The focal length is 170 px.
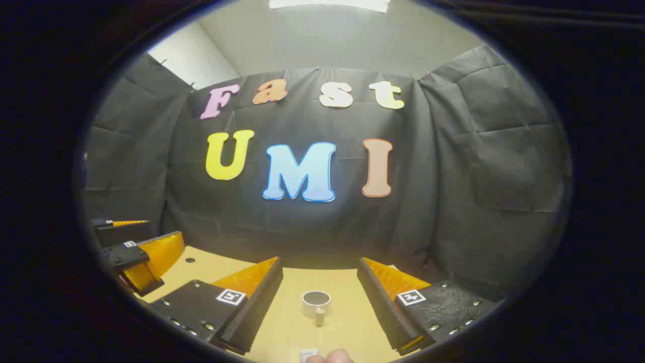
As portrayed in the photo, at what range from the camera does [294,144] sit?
2.609ft

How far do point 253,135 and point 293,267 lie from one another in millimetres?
826

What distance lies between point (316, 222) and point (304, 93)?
850mm

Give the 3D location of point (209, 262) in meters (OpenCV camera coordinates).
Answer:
(-0.546, 0.417, 0.552)

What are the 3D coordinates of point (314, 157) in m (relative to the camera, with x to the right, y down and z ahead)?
(-0.043, -0.157, 0.774)

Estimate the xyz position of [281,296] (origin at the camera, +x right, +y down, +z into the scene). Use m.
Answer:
(-0.153, 0.456, 0.444)

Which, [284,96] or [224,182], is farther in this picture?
[284,96]

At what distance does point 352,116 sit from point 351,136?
0.15m

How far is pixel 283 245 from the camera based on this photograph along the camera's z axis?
0.74m

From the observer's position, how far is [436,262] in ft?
1.99

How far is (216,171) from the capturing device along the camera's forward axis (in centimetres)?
76.0

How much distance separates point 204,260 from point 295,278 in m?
0.46

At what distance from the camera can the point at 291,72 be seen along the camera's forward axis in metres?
0.88

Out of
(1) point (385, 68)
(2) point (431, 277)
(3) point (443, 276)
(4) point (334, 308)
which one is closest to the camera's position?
(4) point (334, 308)

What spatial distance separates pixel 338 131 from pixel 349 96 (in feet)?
1.00

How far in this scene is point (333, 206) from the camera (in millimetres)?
749

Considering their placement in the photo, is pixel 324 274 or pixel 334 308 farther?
pixel 324 274

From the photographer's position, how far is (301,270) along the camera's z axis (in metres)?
0.66

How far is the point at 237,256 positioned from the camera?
72.5 cm

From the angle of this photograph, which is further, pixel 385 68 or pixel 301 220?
pixel 385 68

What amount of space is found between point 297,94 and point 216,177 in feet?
2.40

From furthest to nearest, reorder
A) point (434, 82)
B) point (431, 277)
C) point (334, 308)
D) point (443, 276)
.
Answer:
point (434, 82) > point (431, 277) > point (443, 276) > point (334, 308)

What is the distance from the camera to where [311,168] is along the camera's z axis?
768 millimetres
